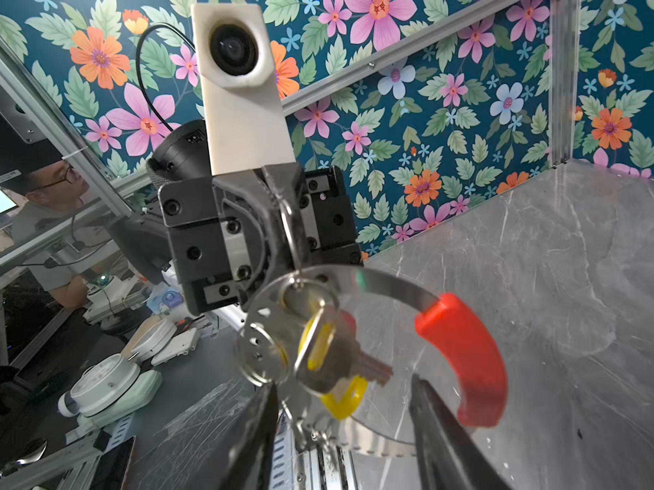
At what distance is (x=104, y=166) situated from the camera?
0.587m

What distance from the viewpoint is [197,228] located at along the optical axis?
5.72 inches

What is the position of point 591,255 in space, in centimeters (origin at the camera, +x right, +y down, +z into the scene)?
(45.9, 1.7, 45.1)

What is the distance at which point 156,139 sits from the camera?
582 mm

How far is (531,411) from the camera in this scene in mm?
338

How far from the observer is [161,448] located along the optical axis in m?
0.537

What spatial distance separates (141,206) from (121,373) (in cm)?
34.2

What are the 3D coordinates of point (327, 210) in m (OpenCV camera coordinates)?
(0.001, -0.020, 0.165)

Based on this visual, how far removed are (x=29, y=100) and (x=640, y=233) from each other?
42.43 inches

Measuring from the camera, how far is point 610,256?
1.426 feet

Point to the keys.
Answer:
(327, 352)

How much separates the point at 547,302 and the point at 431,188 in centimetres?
38.2

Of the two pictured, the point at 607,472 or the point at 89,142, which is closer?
the point at 607,472

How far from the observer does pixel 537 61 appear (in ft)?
1.990

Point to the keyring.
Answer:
[391,286]

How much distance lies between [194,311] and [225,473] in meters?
0.107

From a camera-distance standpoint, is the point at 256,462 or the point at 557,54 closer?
the point at 256,462

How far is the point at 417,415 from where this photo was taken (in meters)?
0.087

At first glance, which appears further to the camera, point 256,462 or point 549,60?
point 549,60
